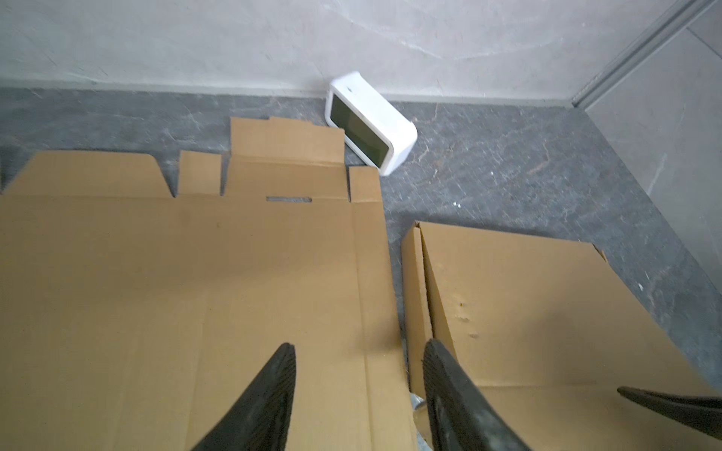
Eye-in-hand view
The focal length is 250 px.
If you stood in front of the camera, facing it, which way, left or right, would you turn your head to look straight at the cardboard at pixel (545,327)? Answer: Left
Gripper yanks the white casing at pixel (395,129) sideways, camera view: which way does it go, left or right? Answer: Left
